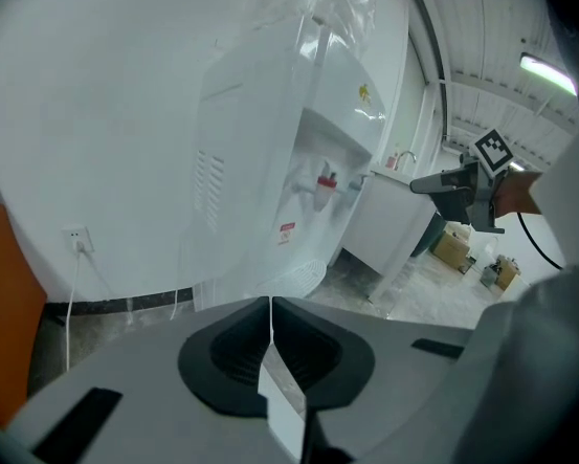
<question>Say whether pixel (302, 277) sits closer to the lens than pixel (185, 272) does.</question>
<answer>Yes.</answer>
<question>Say whether pixel (173, 123) sits closer to the lens than pixel (166, 196) does.</question>
<answer>Yes.</answer>
<question>Say whether pixel (141, 270) sits closer to the lens than pixel (341, 316) does.</question>
<answer>No.</answer>
